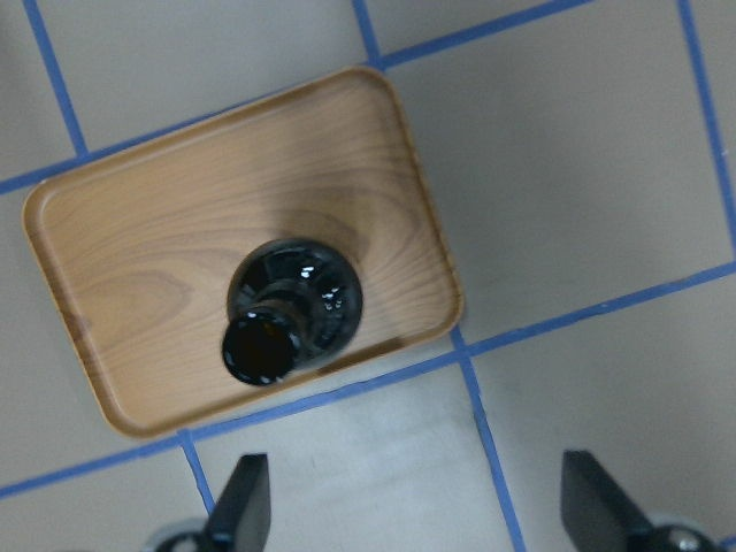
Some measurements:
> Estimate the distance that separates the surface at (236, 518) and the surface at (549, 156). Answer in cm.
around 38.4 cm
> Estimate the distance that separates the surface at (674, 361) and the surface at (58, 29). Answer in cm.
around 56.5 cm
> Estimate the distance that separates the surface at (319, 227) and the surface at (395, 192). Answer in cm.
around 6.7 cm
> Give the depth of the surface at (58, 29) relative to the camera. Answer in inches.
around 16.1 in
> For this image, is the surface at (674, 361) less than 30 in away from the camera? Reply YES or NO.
YES
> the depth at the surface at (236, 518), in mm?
around 116 mm
